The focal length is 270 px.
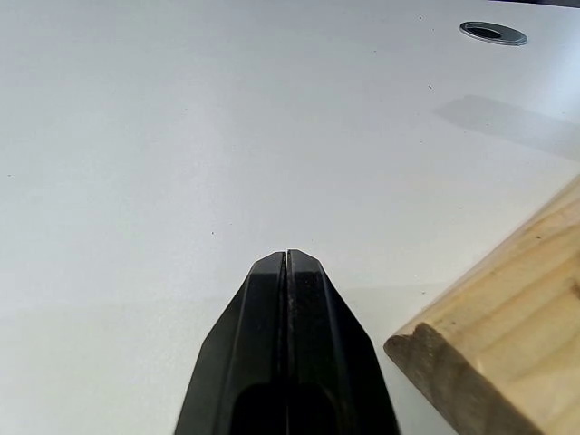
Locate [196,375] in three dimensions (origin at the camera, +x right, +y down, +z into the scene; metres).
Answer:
(-0.021, 0.030, 0.060)

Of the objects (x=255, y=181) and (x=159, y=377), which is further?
(x=255, y=181)

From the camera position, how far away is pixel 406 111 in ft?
0.591

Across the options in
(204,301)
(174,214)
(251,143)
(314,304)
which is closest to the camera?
(314,304)

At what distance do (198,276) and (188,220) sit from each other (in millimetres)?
29

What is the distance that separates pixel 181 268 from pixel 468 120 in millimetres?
192

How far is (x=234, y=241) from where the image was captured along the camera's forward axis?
0.116 m

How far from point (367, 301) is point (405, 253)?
0.034 meters

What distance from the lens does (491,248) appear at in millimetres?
114

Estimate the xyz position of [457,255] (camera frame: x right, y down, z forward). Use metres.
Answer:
(0.069, 0.007, 0.114)

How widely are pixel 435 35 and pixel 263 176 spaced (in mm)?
251

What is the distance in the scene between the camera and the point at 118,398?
3.20 inches

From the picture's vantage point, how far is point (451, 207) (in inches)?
5.17

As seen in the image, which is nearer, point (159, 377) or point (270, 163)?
point (159, 377)

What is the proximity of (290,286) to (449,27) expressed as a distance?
0.343 meters

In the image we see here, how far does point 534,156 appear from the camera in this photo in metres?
0.157

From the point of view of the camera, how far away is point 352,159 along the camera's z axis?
15.0 centimetres

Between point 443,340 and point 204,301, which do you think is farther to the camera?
point 204,301

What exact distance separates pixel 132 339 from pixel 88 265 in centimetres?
4.0

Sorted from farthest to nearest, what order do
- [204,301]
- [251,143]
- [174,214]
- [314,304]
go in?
[251,143], [174,214], [204,301], [314,304]

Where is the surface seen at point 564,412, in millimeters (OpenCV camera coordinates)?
(67, 43, 65)

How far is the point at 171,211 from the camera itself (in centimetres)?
12.4

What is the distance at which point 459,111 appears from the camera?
0.183 meters
